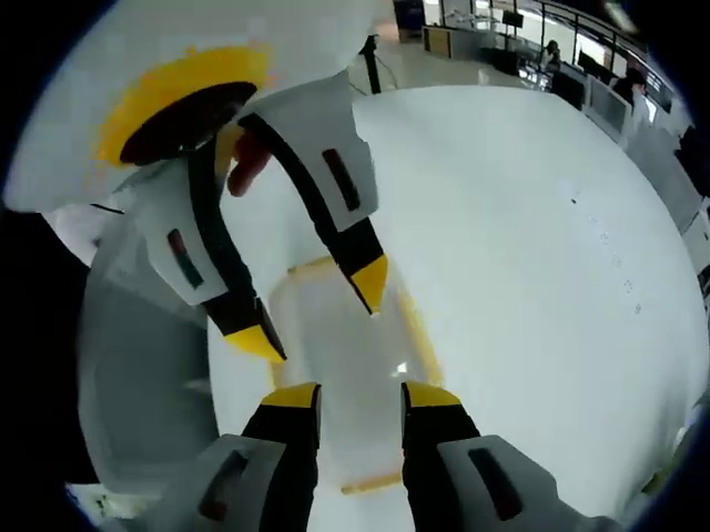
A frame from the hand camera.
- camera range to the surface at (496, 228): 25.7 cm
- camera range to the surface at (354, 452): 17.8 cm
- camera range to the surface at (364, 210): 9.4 cm
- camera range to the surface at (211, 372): 23.6 cm
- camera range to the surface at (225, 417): 20.9 cm
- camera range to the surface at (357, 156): 7.9 cm
